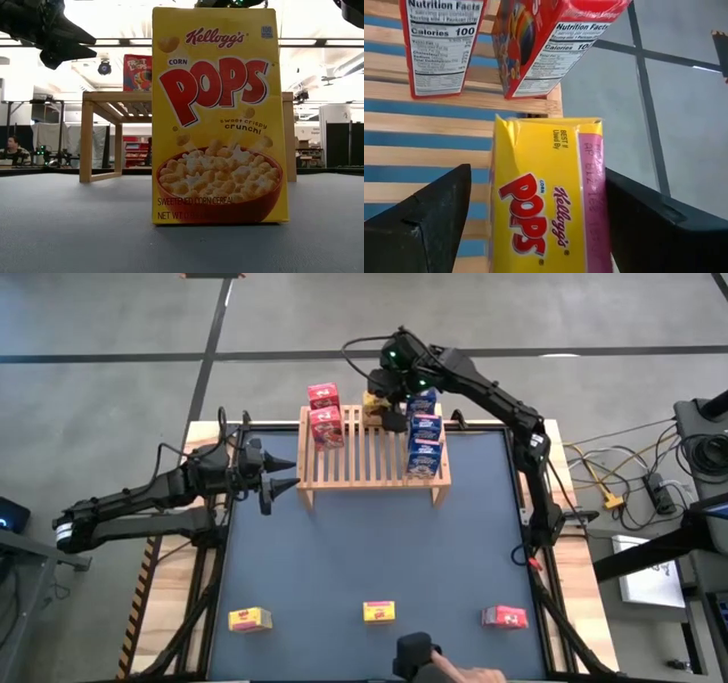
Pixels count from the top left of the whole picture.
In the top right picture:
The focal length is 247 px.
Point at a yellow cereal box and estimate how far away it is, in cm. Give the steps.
Location: (547, 198)
Endpoints: (491, 194), (604, 194)
Span in pixels = 604 - 491 = 113 px
Actual span ≈ 4.0 cm
Distance from the camera = focal length * actual span / span in pixels = 247 * 4.0 / 113 = 8.7 cm
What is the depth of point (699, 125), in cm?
175.3
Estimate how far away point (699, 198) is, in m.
1.545
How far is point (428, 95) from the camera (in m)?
0.201
